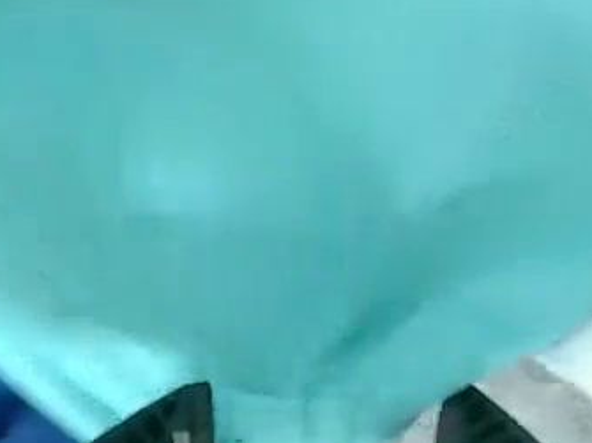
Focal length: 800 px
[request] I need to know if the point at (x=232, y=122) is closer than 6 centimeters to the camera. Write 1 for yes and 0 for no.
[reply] 0
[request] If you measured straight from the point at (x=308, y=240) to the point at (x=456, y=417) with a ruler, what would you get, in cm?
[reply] 4.0 centimeters
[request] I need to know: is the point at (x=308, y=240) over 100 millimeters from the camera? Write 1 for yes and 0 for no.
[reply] 1
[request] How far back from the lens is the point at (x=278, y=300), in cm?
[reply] 13.8 centimeters
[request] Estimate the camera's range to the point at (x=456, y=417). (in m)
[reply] 0.116 meters
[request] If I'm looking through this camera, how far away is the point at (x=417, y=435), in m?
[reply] 0.173 meters
